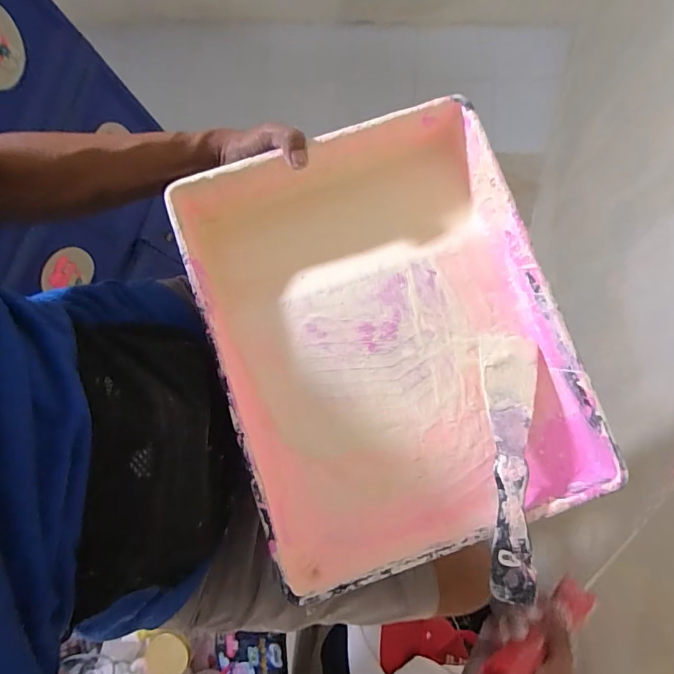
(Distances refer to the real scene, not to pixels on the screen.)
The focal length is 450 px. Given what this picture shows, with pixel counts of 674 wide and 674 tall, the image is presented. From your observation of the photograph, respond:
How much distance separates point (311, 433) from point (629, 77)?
167.1 cm

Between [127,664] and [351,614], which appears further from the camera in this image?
[127,664]

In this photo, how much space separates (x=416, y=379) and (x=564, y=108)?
7.509 ft

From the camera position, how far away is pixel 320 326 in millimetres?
407

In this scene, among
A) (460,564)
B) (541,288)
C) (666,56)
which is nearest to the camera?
(541,288)

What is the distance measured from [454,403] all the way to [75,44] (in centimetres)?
118.9

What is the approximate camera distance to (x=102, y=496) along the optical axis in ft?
1.19

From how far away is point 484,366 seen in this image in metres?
0.39

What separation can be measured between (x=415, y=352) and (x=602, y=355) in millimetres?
978

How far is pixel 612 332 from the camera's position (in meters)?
1.17

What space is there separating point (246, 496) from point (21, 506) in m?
0.18

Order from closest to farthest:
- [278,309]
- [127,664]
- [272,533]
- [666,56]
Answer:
[272,533] → [278,309] → [127,664] → [666,56]

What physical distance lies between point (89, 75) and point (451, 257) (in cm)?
112.5

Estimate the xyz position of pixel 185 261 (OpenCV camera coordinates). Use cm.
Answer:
(-12.4, -6.2, 37.2)

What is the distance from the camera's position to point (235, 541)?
1.334ft

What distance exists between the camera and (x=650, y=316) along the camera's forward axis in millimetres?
1060

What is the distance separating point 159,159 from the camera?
0.41 m

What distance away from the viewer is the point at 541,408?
0.39 meters

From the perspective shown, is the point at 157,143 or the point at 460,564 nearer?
the point at 157,143

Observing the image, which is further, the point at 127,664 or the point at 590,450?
the point at 127,664

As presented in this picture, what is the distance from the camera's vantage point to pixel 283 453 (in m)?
0.38

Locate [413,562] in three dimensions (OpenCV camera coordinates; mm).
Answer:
(56, 165, 331)

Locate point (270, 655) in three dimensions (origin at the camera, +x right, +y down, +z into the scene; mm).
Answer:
(-145, 689, 977)
